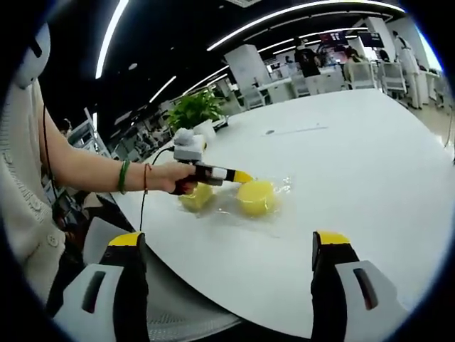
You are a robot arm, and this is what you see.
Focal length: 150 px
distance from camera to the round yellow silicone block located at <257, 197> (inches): 11.0
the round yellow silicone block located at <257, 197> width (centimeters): 7.3
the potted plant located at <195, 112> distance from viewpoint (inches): 29.9
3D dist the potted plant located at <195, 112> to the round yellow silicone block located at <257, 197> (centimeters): 64.4
